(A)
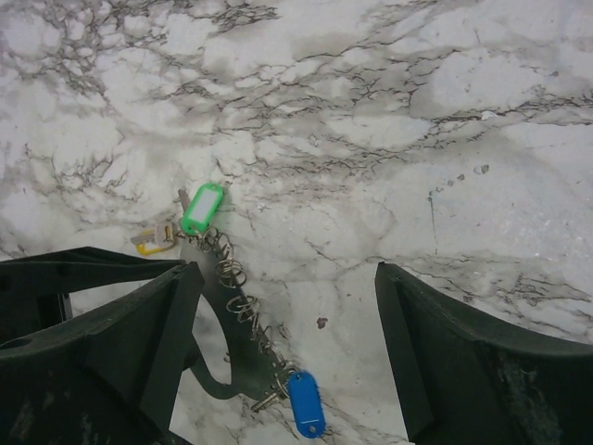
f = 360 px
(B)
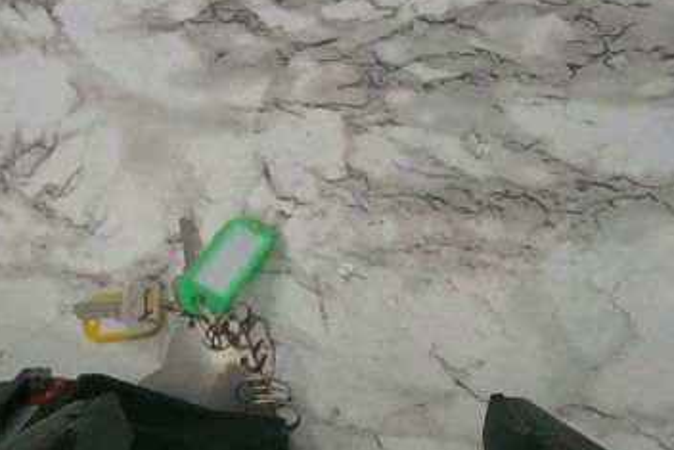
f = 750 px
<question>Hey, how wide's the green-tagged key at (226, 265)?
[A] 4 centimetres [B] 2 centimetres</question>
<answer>B</answer>
